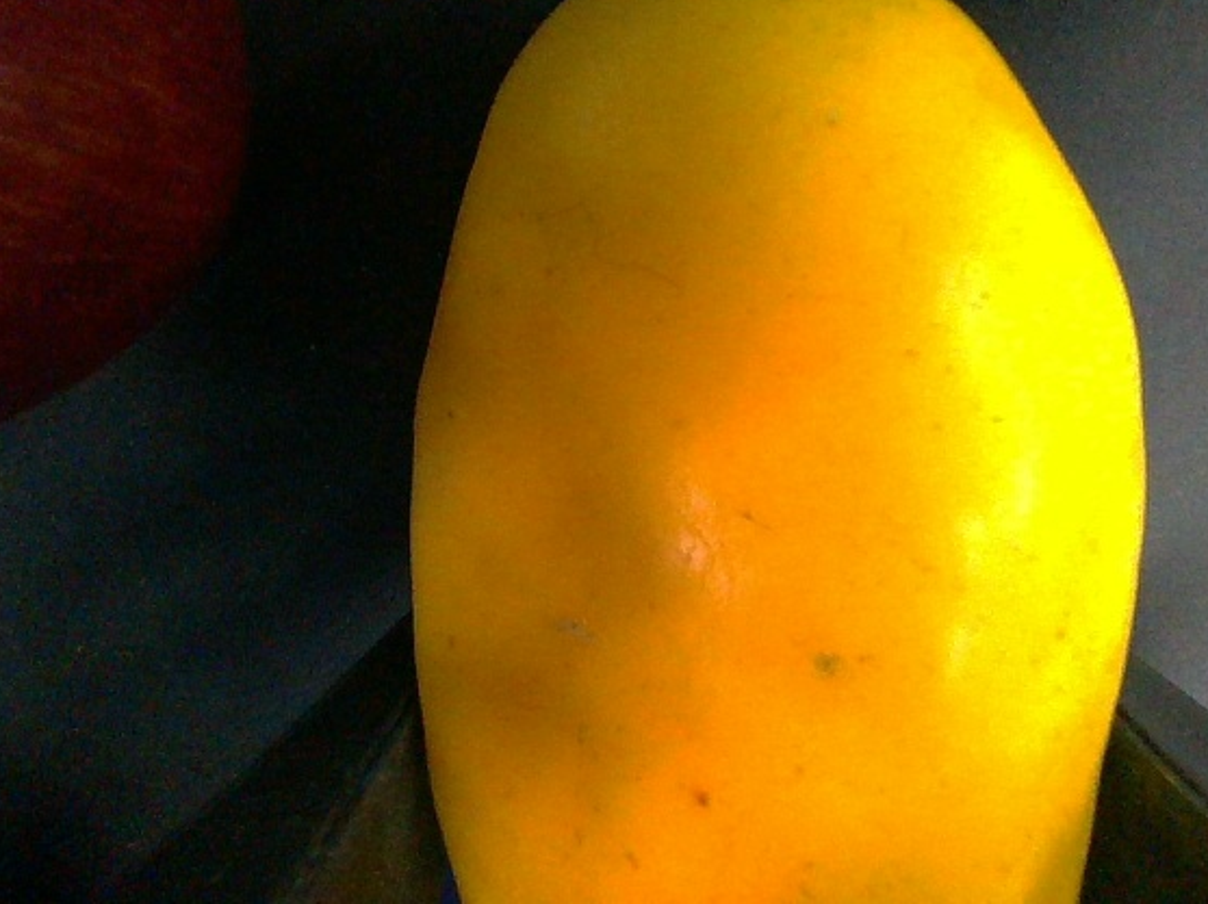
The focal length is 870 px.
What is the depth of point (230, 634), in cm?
11.7
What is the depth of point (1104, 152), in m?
0.105
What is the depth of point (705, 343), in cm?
6.0
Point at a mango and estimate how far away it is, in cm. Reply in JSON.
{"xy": [773, 447], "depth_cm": 6.0}
